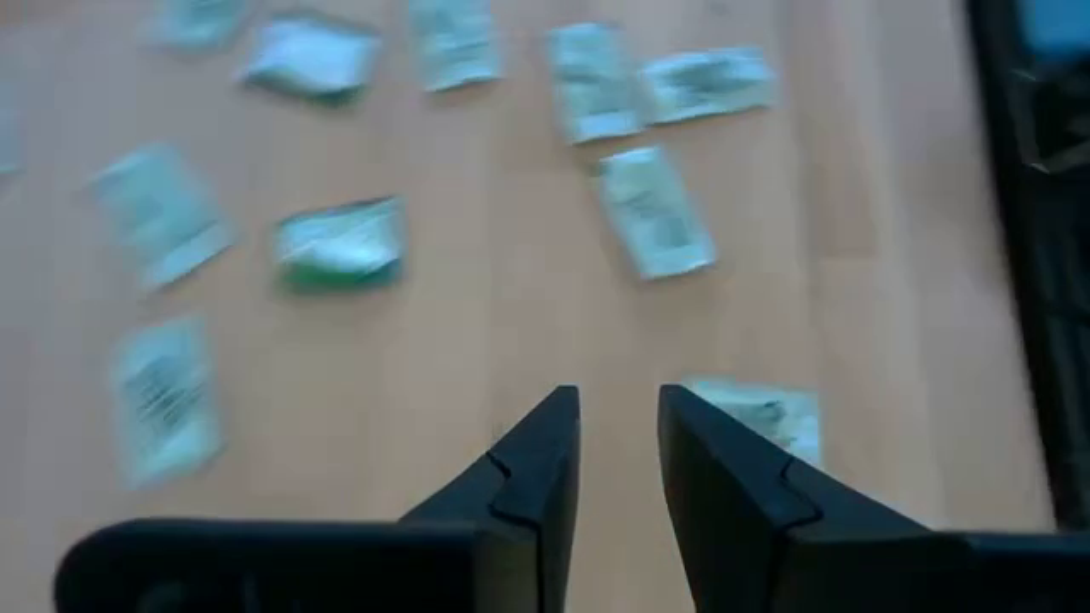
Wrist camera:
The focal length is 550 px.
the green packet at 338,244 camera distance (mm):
236
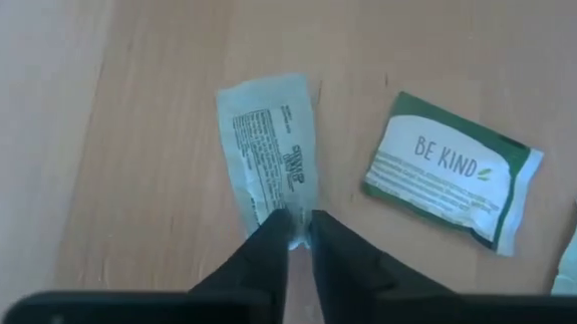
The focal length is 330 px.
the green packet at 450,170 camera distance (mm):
97
